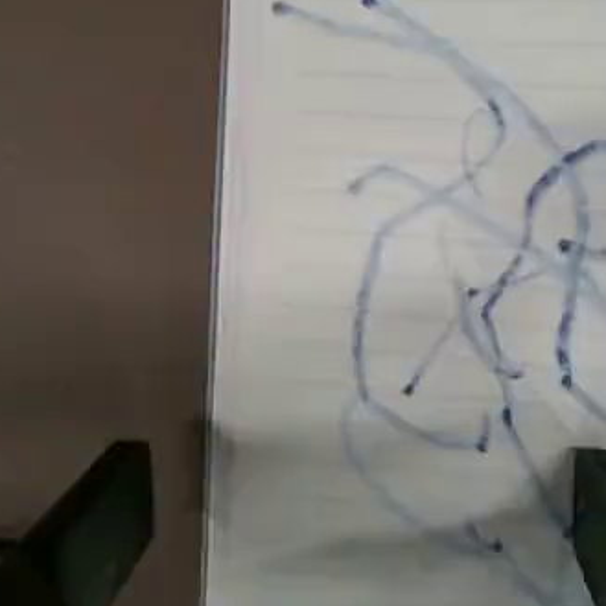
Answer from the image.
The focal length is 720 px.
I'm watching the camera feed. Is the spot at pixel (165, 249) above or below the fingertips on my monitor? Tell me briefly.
In the 2D image, the spot at pixel (165, 249) is above the fingertips.
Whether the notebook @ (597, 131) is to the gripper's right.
yep
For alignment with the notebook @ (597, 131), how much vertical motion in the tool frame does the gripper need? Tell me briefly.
Nudge it 0.070 meters up.
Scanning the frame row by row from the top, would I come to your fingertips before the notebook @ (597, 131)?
Nope.
